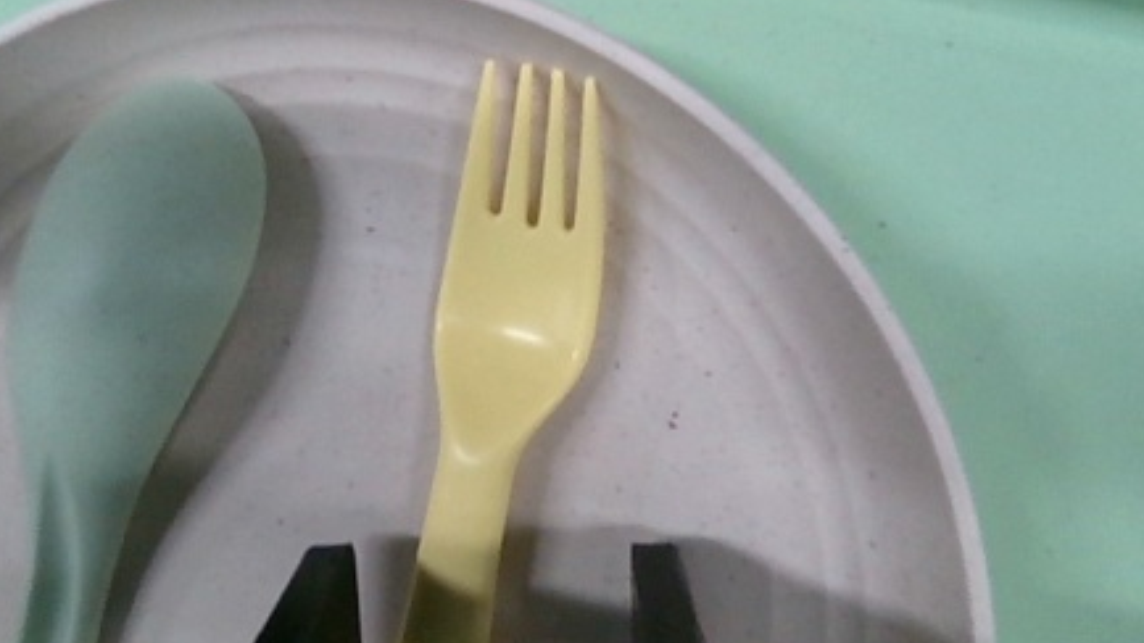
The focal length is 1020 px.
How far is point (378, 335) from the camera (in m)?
0.163
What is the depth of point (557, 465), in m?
0.158
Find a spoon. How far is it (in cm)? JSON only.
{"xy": [135, 267], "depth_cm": 15.4}
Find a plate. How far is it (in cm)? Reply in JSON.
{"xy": [755, 420], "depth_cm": 15.3}
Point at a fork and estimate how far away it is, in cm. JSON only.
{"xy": [520, 275], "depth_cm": 15.1}
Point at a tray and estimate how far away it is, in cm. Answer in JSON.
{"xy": [1108, 169], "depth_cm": 15.6}
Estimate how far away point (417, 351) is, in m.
0.162
